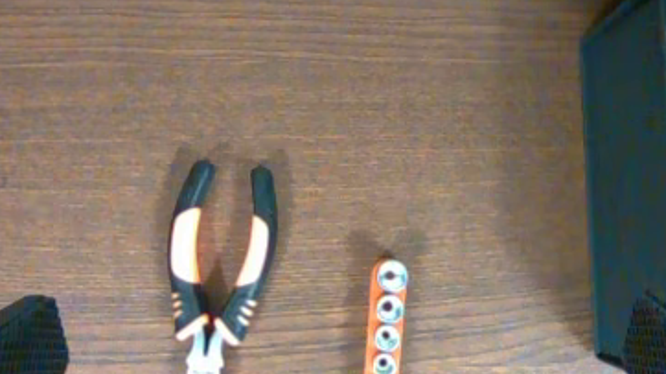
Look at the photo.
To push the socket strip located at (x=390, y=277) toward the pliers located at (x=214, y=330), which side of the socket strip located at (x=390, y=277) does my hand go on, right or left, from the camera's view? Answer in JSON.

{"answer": "right"}

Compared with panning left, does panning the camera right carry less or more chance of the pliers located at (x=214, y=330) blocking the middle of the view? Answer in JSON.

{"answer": "less"}

